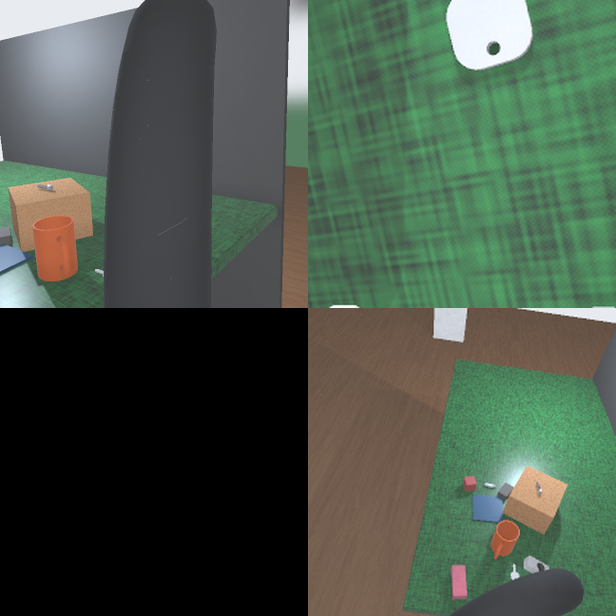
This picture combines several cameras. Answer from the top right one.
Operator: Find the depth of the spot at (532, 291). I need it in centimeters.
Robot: Roughly 12 centimeters.
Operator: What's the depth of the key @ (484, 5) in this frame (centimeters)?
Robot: Depth: 11 centimeters.
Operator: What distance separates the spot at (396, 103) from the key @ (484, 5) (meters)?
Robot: ~0.04 meters
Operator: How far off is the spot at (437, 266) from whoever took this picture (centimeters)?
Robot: Depth: 13 centimeters.
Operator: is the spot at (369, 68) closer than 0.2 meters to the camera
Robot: yes
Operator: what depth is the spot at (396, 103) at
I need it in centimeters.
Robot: Its depth is about 12 centimeters.
